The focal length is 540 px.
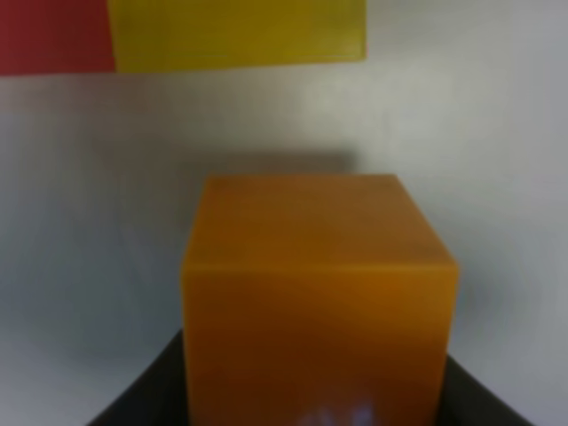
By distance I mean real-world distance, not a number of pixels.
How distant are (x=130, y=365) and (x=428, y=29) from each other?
0.382 feet

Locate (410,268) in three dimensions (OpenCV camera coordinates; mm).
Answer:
(18, 8, 78)

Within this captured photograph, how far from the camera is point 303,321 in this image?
3.20 inches

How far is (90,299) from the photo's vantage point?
0.473 feet

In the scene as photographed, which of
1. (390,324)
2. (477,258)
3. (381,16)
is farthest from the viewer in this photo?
(477,258)

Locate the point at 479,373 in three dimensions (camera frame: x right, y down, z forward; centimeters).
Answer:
(5.6, 4.6, 15.4)

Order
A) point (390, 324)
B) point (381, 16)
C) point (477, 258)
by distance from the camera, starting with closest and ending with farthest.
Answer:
1. point (390, 324)
2. point (381, 16)
3. point (477, 258)

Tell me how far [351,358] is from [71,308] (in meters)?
0.09

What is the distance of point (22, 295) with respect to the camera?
143mm

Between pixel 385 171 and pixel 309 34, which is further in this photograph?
pixel 385 171

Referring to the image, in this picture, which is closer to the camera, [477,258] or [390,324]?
[390,324]

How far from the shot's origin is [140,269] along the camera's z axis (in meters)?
0.14

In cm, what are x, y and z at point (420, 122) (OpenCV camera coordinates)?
(3.3, -2.1, 13.0)

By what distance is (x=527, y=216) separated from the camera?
13.9cm

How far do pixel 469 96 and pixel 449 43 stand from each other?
1.3 cm

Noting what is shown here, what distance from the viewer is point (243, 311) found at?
8.0 centimetres

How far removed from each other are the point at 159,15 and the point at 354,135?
5.8 cm

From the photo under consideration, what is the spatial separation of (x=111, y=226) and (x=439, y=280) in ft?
0.29

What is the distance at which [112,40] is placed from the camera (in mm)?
89

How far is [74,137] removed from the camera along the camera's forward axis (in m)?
0.13

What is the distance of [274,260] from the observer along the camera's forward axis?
0.259ft

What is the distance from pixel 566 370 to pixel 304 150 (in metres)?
0.10
